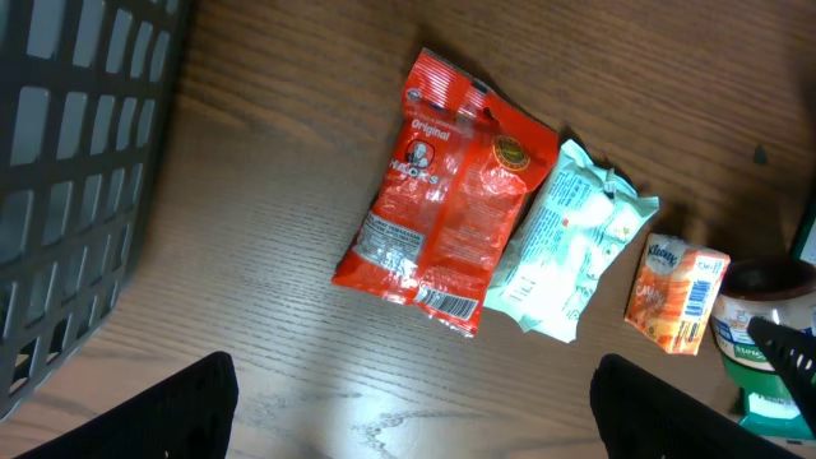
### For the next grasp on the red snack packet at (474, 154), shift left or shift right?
Right.

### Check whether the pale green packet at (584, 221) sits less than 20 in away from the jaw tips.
Yep.

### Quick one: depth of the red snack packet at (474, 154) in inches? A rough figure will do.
About 10 in.

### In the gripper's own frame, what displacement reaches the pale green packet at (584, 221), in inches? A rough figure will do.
5 in to the right, 2 in down and 7 in forward.

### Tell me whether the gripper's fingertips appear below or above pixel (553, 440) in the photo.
Above.

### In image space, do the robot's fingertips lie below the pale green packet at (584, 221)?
Yep.

